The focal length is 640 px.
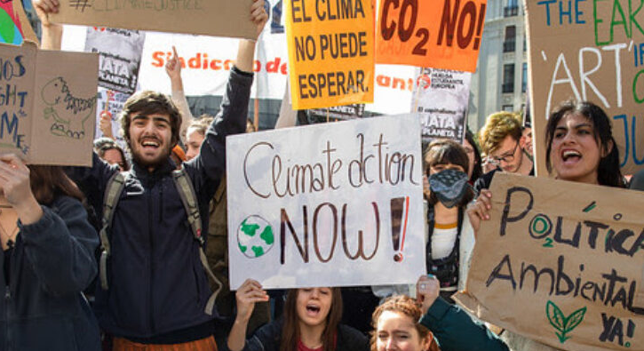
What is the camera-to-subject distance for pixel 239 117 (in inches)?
115

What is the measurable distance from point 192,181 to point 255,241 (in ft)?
1.46

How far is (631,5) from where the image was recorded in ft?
10.3

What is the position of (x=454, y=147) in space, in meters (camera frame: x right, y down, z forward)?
(0.73, -0.15, 3.53)

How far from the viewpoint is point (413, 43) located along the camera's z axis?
176 inches

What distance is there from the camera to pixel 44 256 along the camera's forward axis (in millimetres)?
2220

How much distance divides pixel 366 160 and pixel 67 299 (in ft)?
4.19

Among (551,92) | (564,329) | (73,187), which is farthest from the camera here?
(551,92)

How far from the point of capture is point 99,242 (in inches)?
102

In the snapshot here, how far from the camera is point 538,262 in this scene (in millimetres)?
2139

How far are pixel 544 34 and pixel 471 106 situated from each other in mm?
35371

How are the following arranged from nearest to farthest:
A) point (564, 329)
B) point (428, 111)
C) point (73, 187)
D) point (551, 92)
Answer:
1. point (564, 329)
2. point (73, 187)
3. point (551, 92)
4. point (428, 111)

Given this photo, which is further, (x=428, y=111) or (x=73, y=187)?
(x=428, y=111)

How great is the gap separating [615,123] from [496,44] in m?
43.1

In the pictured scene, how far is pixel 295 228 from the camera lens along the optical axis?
8.72ft

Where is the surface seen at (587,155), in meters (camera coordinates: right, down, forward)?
(0.96, -0.07, 2.32)

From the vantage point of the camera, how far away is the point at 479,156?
4.92 metres

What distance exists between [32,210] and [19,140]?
12.1 inches

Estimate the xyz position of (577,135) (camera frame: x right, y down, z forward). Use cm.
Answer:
(94, -15, 235)

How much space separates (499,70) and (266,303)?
42052 millimetres

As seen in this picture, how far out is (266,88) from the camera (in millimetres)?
6222

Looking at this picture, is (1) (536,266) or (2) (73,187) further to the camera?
(2) (73,187)
